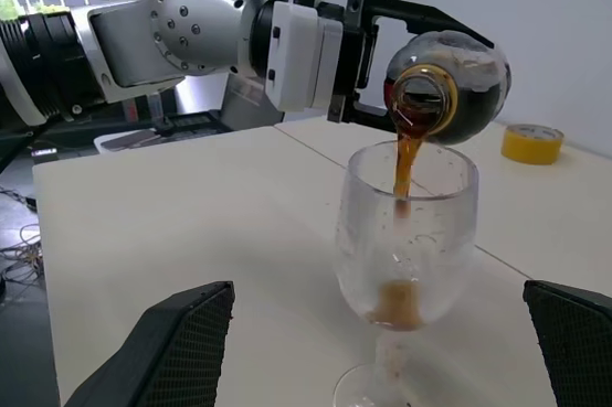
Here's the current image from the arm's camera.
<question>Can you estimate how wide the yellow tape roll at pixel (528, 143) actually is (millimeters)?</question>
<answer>approx. 81 mm</answer>
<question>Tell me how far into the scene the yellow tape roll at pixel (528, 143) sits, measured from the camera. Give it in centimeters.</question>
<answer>approx. 64 cm</answer>
